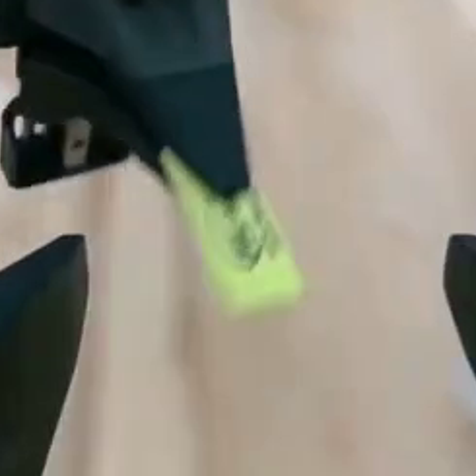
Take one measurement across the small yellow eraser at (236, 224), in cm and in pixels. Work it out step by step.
Physical span ~ 2.0 cm
Edges: (196, 242), (269, 210)
Span in pixels = sqrt((269 - 196)**2 + (242 - 210)**2) = 80 px
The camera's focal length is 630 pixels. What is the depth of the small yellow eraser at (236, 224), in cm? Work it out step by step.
Depth = focal length * physical span / span in pixels = 630 * 2.0 / 80 = 15.8 cm
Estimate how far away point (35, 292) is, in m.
0.082
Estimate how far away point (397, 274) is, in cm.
28.2
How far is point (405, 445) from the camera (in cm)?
23.2
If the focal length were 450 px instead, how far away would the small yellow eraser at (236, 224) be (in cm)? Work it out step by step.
Depth = focal length * physical span / span in pixels = 450 * 2.0 / 80 = 11.2 cm
